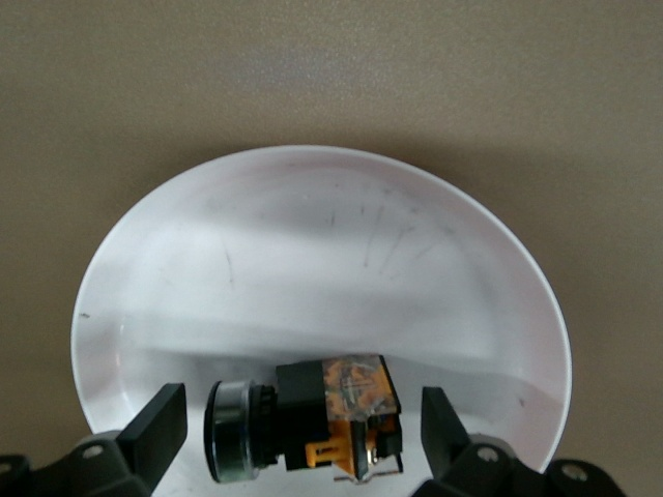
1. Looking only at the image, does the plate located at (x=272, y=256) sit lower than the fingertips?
No.
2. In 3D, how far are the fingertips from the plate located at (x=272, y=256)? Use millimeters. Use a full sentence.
From the fingertips, the distance to the plate located at (x=272, y=256) comes to 60mm.
